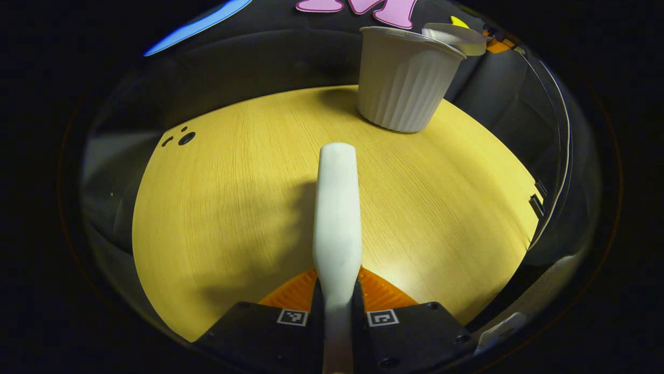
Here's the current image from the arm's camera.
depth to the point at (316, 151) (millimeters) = 279
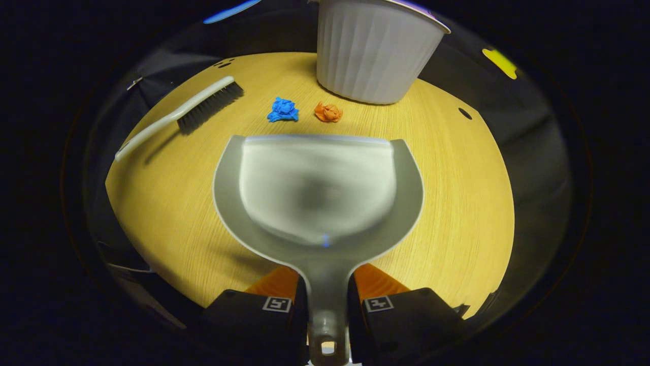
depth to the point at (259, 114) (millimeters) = 214
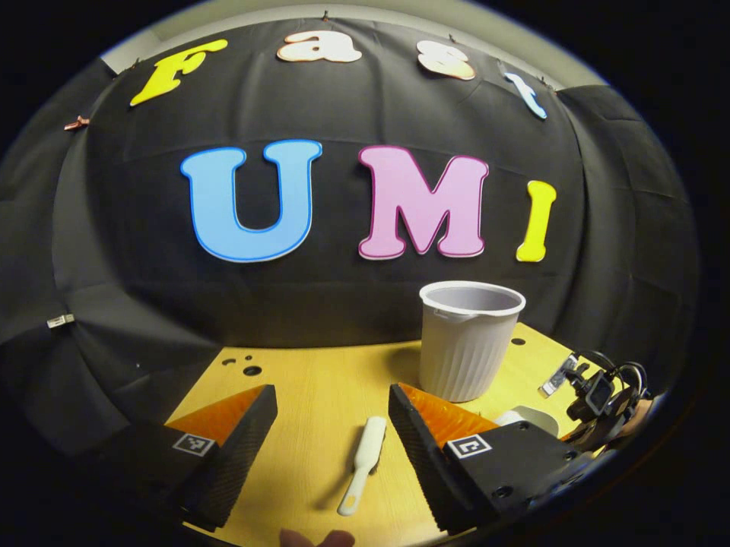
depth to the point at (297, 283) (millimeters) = 587
